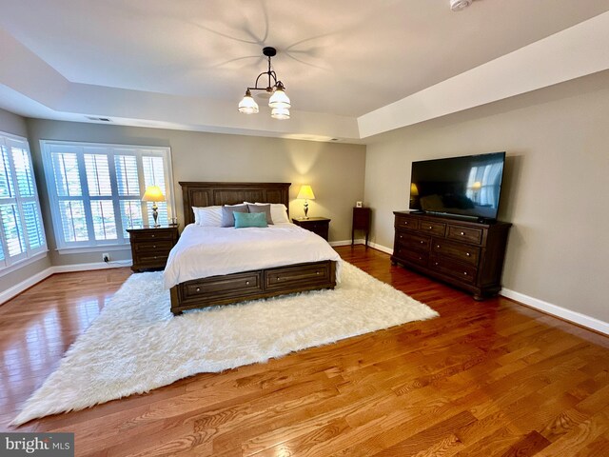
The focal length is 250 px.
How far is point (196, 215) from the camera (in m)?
4.367
